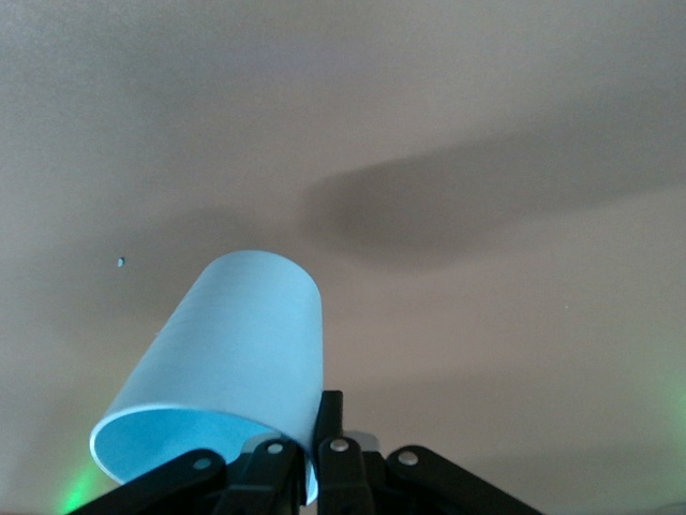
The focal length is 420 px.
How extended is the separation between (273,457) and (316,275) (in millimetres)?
173

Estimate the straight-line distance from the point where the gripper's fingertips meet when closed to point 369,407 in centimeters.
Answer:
23.5

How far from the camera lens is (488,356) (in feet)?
1.08

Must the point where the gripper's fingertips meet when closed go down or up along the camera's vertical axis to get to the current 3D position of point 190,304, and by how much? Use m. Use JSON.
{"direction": "up", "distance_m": 0.042}

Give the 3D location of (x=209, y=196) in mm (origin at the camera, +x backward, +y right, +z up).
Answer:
(-243, -80, 37)

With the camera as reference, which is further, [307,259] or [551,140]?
[307,259]

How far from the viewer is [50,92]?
0.679ft

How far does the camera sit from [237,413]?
11.6 centimetres

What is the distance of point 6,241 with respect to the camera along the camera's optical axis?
0.890 feet

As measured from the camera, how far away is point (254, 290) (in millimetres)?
164

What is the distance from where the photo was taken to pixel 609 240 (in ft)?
0.83

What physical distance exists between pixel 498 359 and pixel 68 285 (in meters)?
0.33

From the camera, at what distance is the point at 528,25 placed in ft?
0.59

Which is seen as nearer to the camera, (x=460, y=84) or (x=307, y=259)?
(x=460, y=84)

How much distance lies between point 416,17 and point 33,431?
0.54 m

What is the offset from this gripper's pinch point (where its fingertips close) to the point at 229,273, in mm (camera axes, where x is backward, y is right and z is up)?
(-9, -37, 54)

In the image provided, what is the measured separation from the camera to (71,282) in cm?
29.4

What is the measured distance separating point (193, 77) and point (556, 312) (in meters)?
0.27

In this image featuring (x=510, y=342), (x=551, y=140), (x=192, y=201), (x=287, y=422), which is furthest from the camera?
(x=510, y=342)

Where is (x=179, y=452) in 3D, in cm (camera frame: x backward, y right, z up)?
(-16.1, -6.5, -7.6)

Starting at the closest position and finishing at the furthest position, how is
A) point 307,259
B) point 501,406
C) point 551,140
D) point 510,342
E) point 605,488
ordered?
point 551,140
point 307,259
point 510,342
point 501,406
point 605,488

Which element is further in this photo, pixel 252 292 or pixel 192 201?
pixel 192 201

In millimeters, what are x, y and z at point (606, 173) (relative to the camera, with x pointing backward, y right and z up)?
(-223, 142, 47)

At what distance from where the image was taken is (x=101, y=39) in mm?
190

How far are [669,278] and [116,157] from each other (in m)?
0.35

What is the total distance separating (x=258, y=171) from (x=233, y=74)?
0.05 metres

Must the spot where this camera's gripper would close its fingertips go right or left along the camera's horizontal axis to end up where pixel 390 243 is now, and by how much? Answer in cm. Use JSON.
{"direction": "right", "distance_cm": 3.9}
